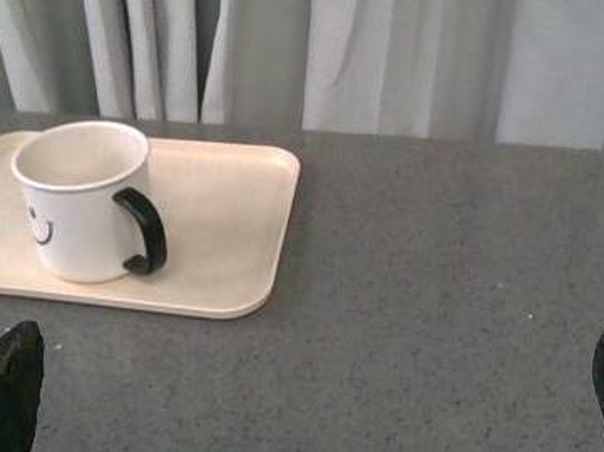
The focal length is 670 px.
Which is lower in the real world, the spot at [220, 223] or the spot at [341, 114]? the spot at [220, 223]
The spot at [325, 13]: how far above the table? 0.127 m
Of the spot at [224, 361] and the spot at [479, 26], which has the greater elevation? the spot at [479, 26]
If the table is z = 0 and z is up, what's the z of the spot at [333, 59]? 0.083 m
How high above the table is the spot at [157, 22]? 0.106 m
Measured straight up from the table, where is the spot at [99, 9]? 0.121 m
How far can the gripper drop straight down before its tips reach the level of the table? 0.241 m
